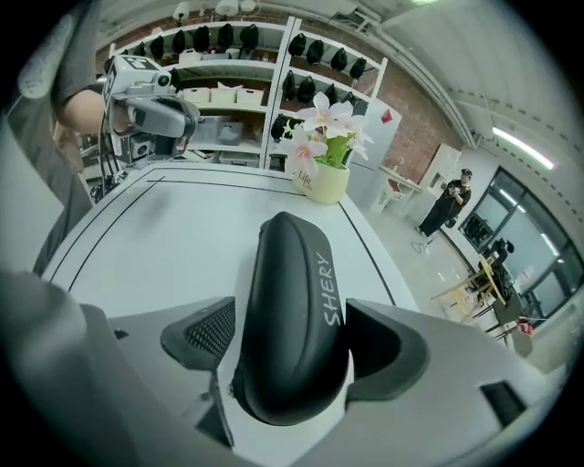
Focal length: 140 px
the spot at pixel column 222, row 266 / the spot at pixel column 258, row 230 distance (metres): 0.07
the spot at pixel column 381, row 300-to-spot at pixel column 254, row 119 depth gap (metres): 1.35
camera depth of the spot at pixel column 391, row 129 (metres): 1.25
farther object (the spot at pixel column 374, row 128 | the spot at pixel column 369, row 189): spot at pixel column 369, row 189
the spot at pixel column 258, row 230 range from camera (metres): 0.19
